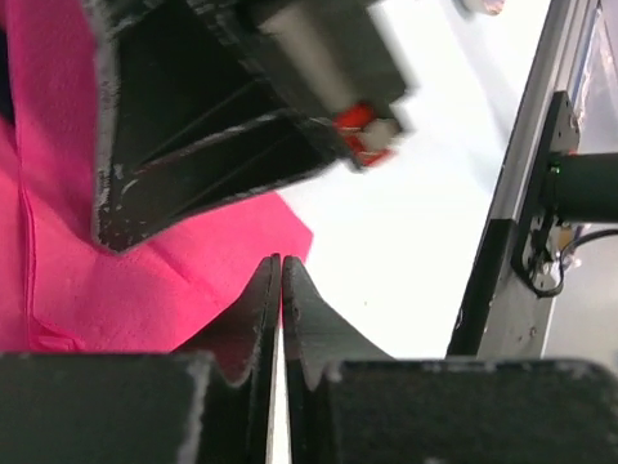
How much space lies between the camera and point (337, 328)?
0.307 feet

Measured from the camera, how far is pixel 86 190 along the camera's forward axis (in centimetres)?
15.8

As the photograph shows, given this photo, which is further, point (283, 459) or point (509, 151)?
point (509, 151)

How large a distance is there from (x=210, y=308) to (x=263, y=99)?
3.81 inches

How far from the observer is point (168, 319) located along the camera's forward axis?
0.183 meters

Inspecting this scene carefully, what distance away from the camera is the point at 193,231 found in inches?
7.43

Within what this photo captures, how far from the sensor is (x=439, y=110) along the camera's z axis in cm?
33.4

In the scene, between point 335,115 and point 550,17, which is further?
point 550,17

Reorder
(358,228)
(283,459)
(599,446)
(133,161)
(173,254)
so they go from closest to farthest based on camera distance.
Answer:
1. (599,446)
2. (133,161)
3. (173,254)
4. (283,459)
5. (358,228)

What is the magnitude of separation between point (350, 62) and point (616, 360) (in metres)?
0.762

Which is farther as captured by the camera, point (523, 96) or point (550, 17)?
point (550, 17)

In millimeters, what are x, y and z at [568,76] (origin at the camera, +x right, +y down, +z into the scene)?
(268, -161, 522)

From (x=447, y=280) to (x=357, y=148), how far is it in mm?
244

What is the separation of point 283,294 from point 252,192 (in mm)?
44

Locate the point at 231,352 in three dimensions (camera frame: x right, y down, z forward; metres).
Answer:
(-0.013, 0.019, 0.081)

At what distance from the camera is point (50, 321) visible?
0.499 ft

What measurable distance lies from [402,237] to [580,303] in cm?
37.2

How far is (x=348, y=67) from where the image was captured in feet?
0.349

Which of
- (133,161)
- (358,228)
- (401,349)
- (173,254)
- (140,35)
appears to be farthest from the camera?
(401,349)

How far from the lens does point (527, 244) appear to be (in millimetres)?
425

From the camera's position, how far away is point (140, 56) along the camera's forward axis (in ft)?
0.364

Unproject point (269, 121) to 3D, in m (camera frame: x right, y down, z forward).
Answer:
(-0.011, -0.030, 0.136)

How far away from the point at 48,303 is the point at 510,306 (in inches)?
14.34
